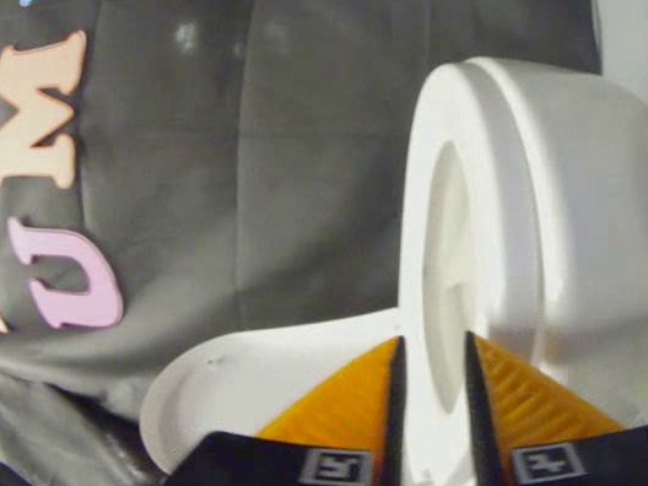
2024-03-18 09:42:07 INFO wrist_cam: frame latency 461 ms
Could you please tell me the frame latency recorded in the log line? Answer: The recorded frame latency is 461 ms.
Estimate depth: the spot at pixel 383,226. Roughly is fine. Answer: The spot at pixel 383,226 appears at a camera distance of 28 inches.
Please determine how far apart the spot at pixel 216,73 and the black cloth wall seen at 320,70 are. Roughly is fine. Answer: The direct distance between the spot at pixel 216,73 and the black cloth wall seen at 320,70 works out to 8 inches.
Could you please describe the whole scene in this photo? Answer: The photo shows a white toilet-shaped object with its lid open, seen sideways against a dark, creased sheet. Flat letter shapes lie along the left side, and two gripper fingers reach in from the bottom edge.
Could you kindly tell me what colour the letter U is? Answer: The letter U is a pinkish purple.
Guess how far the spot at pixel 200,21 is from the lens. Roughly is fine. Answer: The camera is separated from the spot at pixel 200,21 by 25 inches.
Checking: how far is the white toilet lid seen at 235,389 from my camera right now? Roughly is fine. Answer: Measured from the camera, the white toilet lid seen at 235,389 is 20 inches away.
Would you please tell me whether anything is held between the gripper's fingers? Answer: No, nothing appears to be held between the gripper's fingers.
